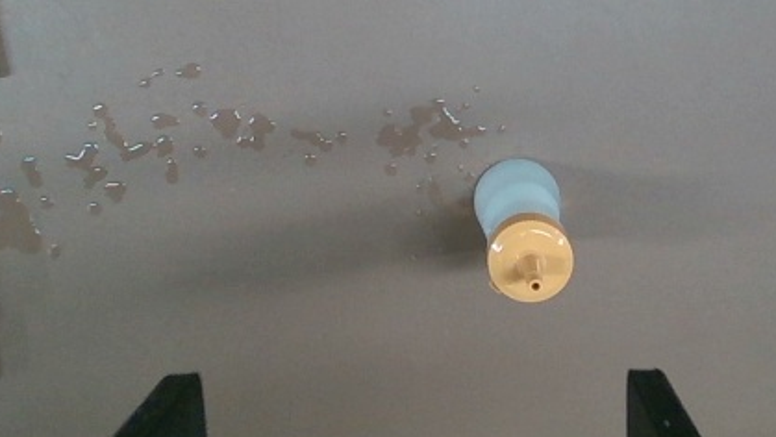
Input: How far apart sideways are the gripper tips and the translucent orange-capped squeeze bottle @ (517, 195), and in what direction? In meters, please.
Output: right by 0.05 meters
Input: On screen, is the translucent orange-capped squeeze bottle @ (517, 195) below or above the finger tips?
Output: above
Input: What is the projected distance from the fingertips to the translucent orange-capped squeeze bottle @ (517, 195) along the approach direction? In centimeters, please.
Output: 35 centimeters
